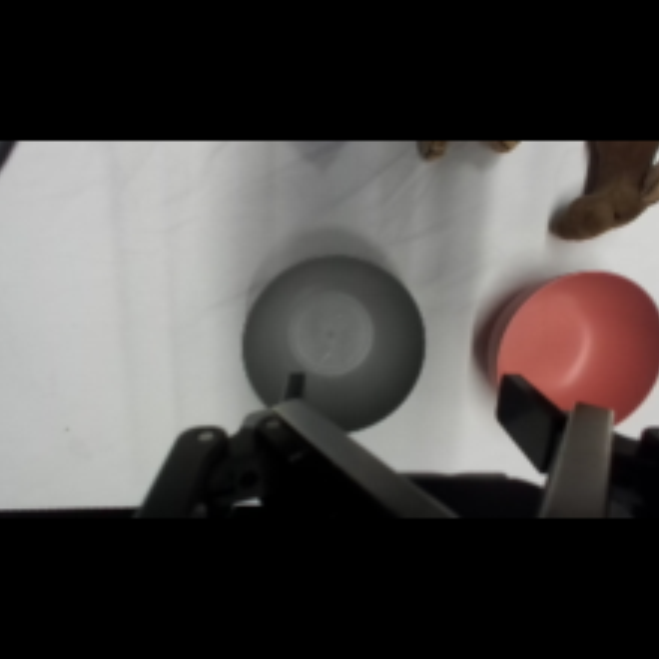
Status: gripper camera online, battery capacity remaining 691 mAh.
Question: Work out whether the point at 636,301 or the pink bowl at 579,342 is the more distant one.
Answer: pink bowl at 579,342

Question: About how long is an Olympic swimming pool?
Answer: 50 metres

Question: Where along the depth axis is the point at 582,217, counting from the camera, in inches?
Answer: 13.9

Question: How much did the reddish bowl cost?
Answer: The photo can't tell me that.

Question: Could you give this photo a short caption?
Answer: Two bowls beneath a robot gripper

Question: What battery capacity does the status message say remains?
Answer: 691 mAh

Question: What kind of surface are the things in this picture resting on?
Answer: They are resting on a white surface that looks slightly creased.

